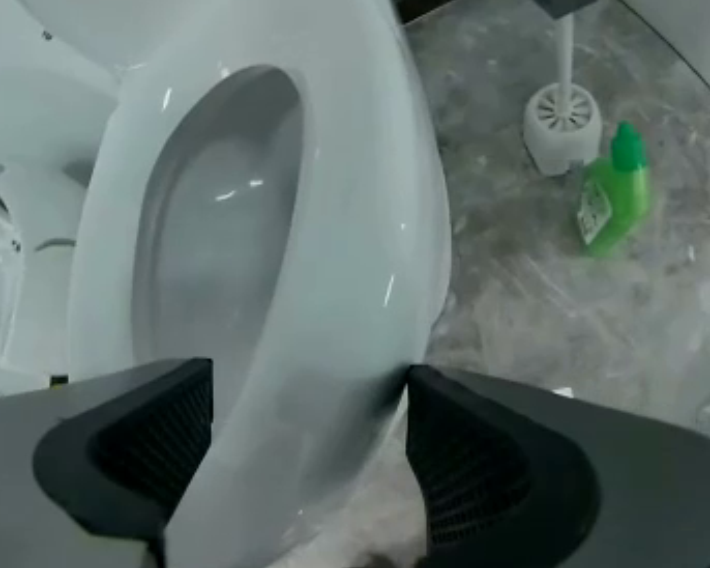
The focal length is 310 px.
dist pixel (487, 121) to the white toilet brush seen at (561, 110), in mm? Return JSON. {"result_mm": 162}
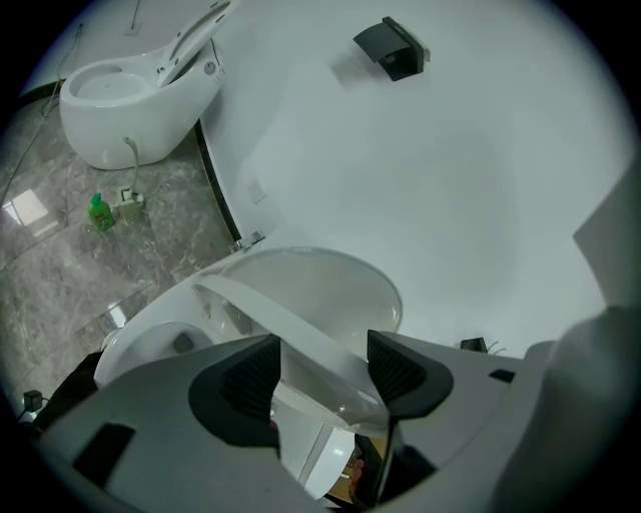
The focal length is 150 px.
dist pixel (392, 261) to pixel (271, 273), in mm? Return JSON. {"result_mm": 394}
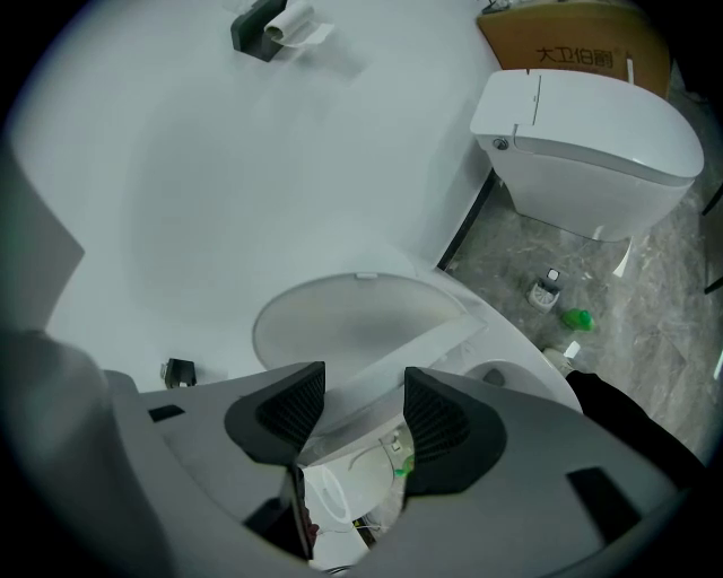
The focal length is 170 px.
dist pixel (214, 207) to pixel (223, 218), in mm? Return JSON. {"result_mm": 35}
